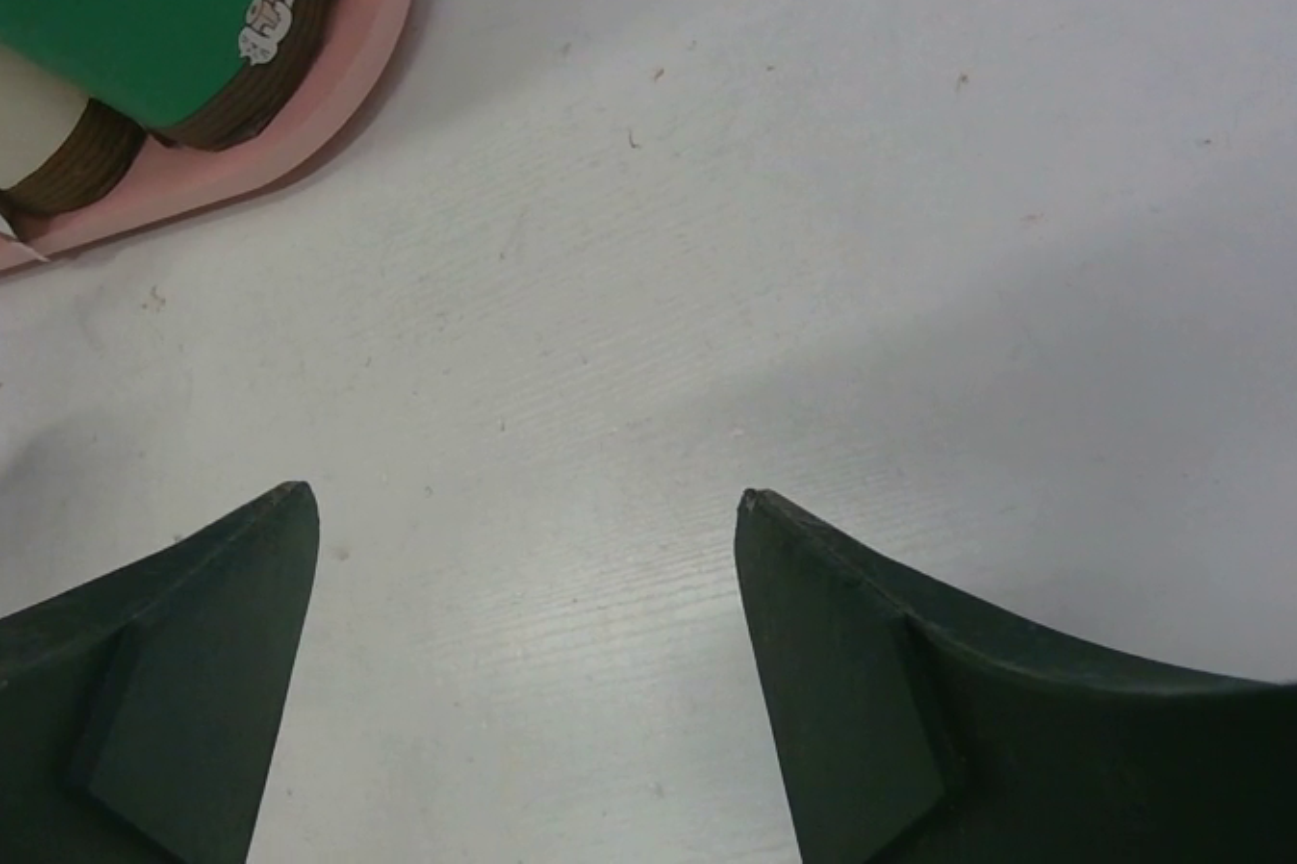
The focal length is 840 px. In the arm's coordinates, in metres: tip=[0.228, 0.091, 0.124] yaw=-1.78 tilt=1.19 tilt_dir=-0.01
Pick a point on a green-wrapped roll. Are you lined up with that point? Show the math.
Green-wrapped roll: at (176, 22)
Spot straight below the gripper: (709, 559)
Error right in the picture ≈ -0.173 m
Error up in the picture ≈ 0.203 m
Picture right, in the arm's axes = (cos(yaw), sin(yaw)) = (cos(-1.78), sin(-1.78)) = (-0.208, -0.978)
Picture up, in the arm's axes = (-sin(yaw), cos(yaw)) = (0.978, -0.208)
Move = error right × picture right + error up × picture up = -0.173 × (-0.208, -0.978) + 0.203 × (0.978, -0.208) = (0.235, 0.127) m
Goal = tip + move = (0.228, 0.091) + (0.235, 0.127) = (0.463, 0.218) m
Distance to move = √(0.235² + 0.127²) = 0.267 m
Lined up (within 0.02 m)? 0.267 ≥ 0.02, so no
